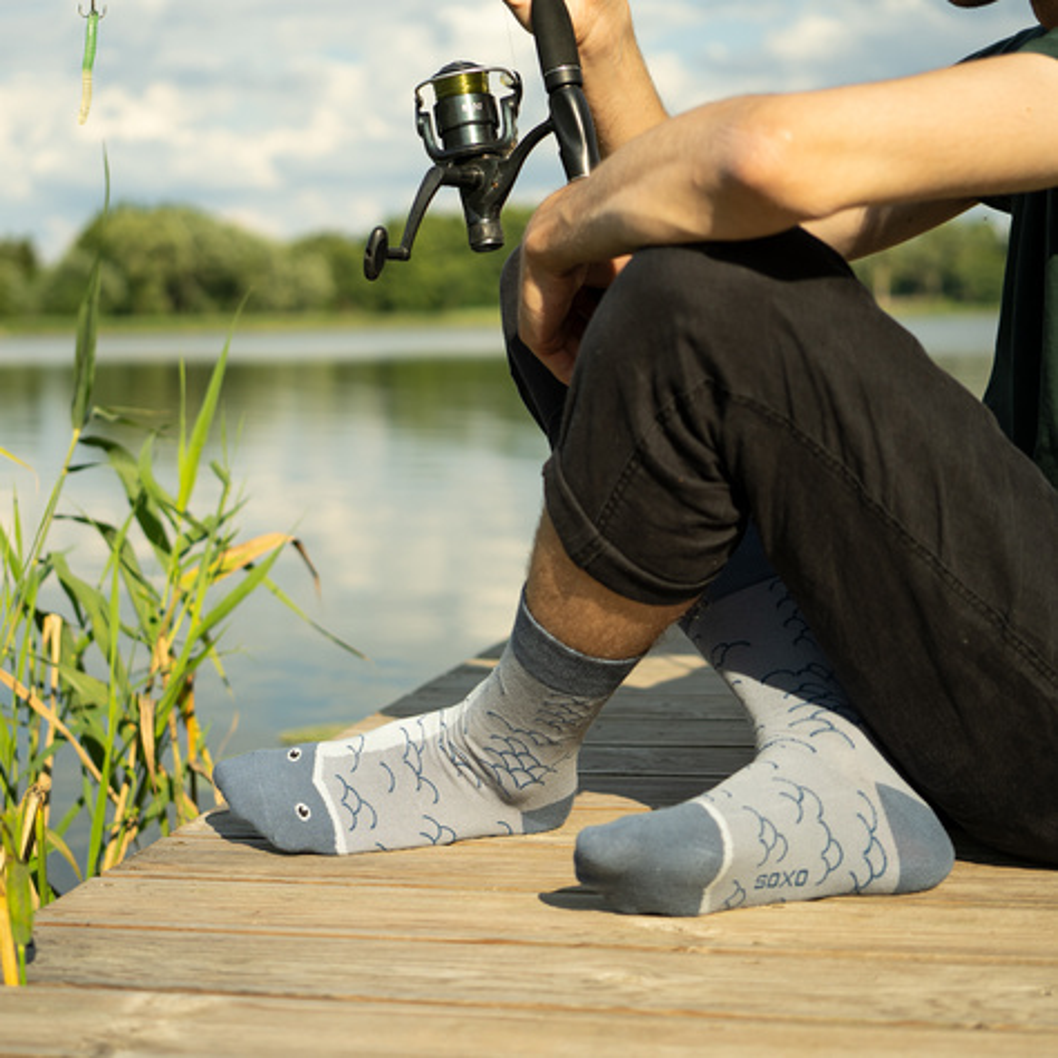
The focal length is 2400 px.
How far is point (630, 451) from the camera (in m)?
1.407
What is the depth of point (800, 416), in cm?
138.7
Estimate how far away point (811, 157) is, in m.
1.341
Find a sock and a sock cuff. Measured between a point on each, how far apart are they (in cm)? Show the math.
Sock: at (438, 762), depth ≈ 165.0 cm
Sock cuff: at (563, 661), depth ≈ 151.0 cm
Offset across the image ≈ 11.4 cm
Depth offset = 165.0 − 151.0 = 14.0 cm
Straight-line distance = √(offset across the image² + depth offset²) = √(11.4² + 14.0²) = 18.1 cm
